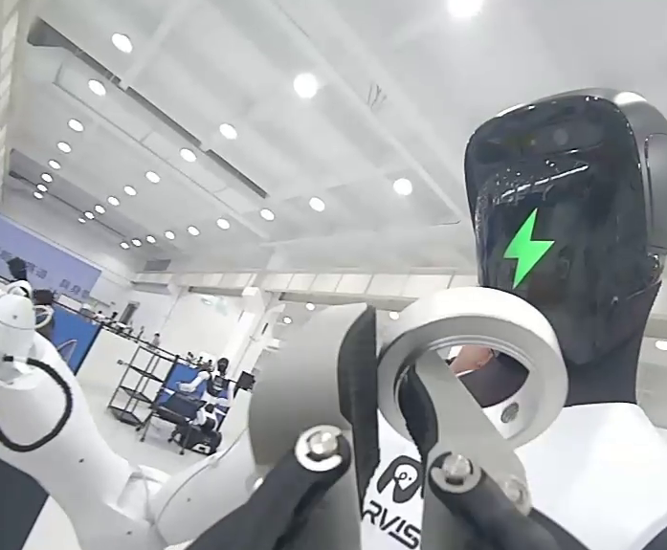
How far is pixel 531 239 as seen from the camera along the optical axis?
1.180ft

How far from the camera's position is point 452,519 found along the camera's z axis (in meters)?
0.076

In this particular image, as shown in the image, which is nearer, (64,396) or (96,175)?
(64,396)

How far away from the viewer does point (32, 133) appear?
830.6cm

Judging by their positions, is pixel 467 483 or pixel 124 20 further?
pixel 124 20

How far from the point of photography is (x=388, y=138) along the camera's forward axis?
5.967 meters

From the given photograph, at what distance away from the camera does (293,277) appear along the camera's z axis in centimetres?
878.8

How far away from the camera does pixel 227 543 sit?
0.230ft

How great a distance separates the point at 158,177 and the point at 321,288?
3401 millimetres

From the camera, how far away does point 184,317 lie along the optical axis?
7907 mm

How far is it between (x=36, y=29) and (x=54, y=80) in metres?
0.739

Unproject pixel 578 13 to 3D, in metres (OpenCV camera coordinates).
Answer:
(2.104, -2.264, 4.014)

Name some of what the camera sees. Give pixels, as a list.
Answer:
- big ring [549, 385]

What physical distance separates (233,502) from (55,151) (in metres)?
9.407

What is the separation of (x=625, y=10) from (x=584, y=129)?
15.279 feet

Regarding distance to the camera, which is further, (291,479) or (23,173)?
(23,173)

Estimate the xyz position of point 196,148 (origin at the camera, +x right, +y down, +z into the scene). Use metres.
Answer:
(-2.169, -1.989, 7.976)

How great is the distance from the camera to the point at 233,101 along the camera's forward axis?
666.2 cm
